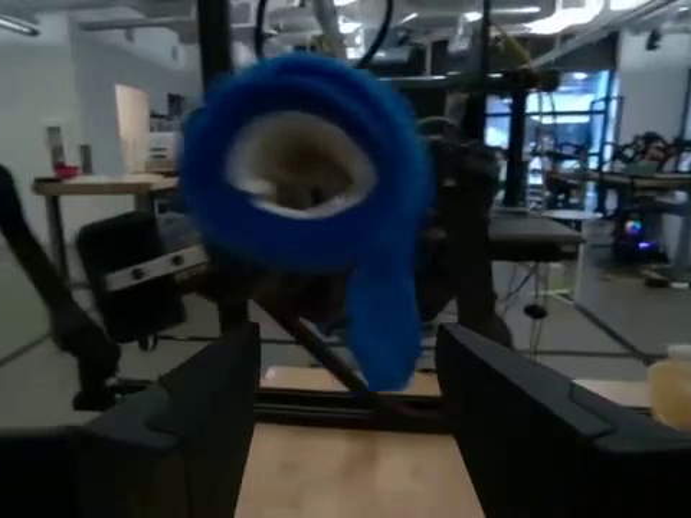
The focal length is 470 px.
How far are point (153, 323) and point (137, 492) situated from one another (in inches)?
8.29

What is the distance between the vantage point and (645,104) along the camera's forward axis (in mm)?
4800

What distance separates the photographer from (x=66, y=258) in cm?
272.4

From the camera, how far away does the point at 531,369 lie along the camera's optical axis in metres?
0.084

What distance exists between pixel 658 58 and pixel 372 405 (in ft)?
17.884

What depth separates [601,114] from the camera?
4963 mm

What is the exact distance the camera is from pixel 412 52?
4.974m

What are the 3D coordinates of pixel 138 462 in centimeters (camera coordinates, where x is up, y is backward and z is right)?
(-2.0, -4.5, -2.1)

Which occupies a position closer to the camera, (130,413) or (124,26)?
(130,413)

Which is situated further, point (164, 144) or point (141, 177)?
point (164, 144)

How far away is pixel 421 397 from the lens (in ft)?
2.395

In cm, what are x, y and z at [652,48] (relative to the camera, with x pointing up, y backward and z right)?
(202.6, -472.7, 293.3)

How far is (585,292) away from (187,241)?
3984 mm

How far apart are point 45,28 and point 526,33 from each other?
4.931 m

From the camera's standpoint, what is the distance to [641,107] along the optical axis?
4.816 meters

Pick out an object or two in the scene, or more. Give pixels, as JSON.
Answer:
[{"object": "roll", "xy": [307, 156]}]

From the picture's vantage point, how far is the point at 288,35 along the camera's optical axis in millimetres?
5174

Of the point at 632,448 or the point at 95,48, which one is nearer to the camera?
the point at 632,448
